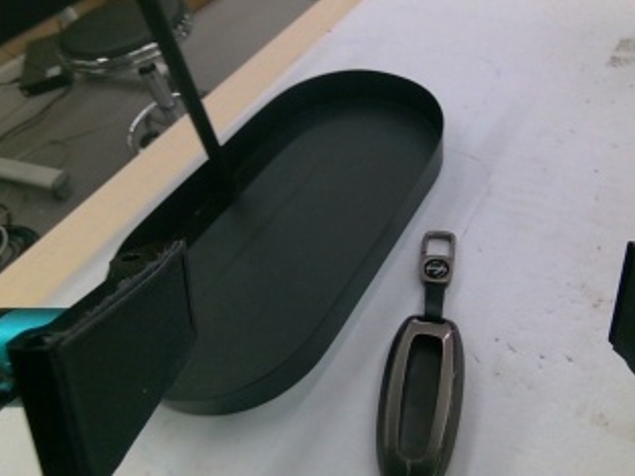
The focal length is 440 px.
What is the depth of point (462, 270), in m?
0.282
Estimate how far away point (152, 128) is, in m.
1.375
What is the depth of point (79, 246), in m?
0.361
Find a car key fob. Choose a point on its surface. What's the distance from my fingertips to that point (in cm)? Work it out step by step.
Where the fingertips would meet: pixel (395, 262), depth ≈ 11.4 cm
Car key fob: pixel (425, 369), depth ≈ 23.0 cm
Ahead = object depth - fingertip depth = 23.0 - 11.4 = 11.6 cm
Right of the fingertips ≈ 2.6 cm
Down from the fingertips ≈ 6.4 cm
Straight-line distance = √(ahead² + right² + down²) = √(11.6² + 2.6² + 6.4²) = 13.5 cm
